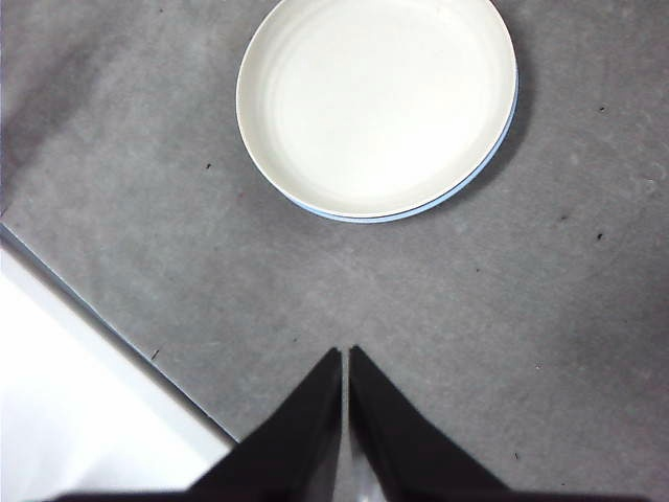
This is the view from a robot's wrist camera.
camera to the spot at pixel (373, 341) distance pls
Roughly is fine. ~0.33 meters.
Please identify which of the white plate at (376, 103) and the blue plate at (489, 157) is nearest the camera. The blue plate.
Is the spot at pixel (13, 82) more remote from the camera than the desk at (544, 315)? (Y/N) Y.
